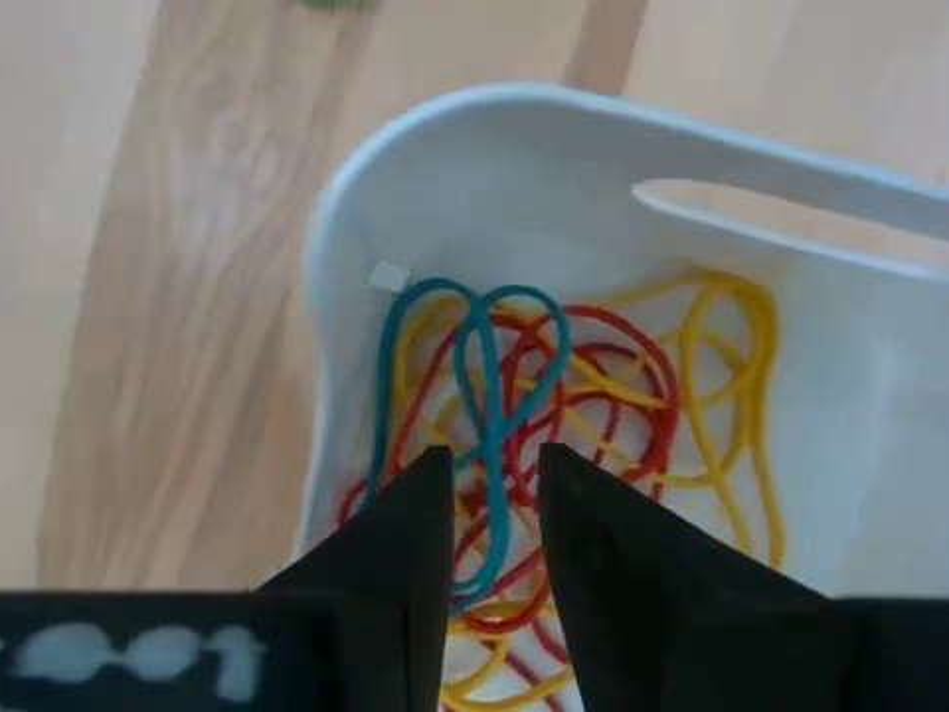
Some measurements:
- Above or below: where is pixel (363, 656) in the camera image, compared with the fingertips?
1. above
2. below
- 2.
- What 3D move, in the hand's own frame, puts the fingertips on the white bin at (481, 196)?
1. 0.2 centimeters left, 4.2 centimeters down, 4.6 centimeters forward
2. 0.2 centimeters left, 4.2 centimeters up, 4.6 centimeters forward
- 2.
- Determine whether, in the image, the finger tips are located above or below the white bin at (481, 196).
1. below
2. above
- 1.
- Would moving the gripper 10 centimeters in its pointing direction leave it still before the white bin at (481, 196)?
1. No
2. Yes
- 1.
